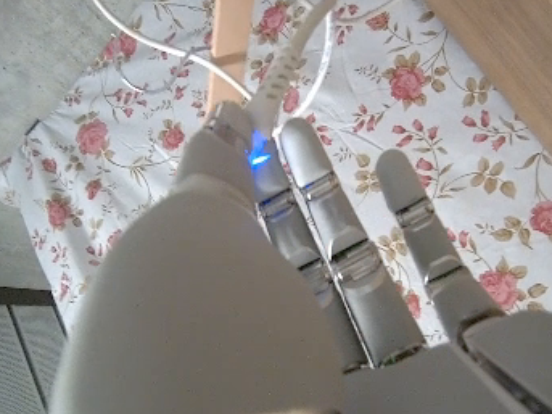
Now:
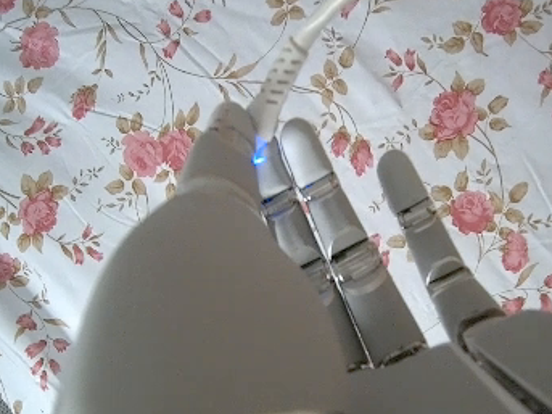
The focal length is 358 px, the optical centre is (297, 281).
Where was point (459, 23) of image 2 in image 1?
[510, 218]
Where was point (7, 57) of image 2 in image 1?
[165, 178]
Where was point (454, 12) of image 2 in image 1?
[506, 209]
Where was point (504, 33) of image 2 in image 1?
[549, 233]
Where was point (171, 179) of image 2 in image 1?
hidden
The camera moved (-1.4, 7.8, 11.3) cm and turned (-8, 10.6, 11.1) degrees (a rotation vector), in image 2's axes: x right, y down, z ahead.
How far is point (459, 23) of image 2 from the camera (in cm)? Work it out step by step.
Same point in image 1: (510, 218)
Lens distortion: small, but non-square pixels can throw off triangulation
Depth by eye ≈ 42.6 cm
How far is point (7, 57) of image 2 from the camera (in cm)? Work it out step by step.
Same point in image 1: (165, 178)
Lens distortion: small, but non-square pixels can throw off triangulation
Depth by eye ≈ 50.1 cm
